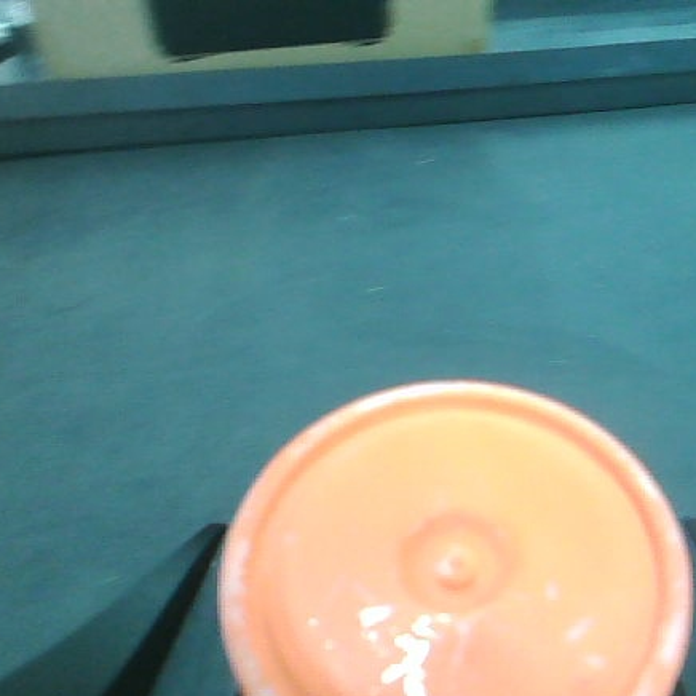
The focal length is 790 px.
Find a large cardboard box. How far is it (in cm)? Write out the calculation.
Pixel: (88, 39)
Edge pixels: (37, 39), (487, 39)
Size in pixels = 487 - 37 = 450 px
Real size ~ 45.4 cm
Depth = focal length * real size / size in pixels = 790 * 45.4 / 450 = 79.7 cm
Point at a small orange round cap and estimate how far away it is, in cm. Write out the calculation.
Pixel: (454, 589)
Edge pixels: (221, 573), (688, 573)
Size in pixels = 688 - 221 = 467 px
Real size ~ 5.1 cm
Depth = focal length * real size / size in pixels = 790 * 5.1 / 467 = 8.6 cm
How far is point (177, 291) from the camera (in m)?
0.678
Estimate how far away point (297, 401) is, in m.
0.578
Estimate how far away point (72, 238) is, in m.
0.744
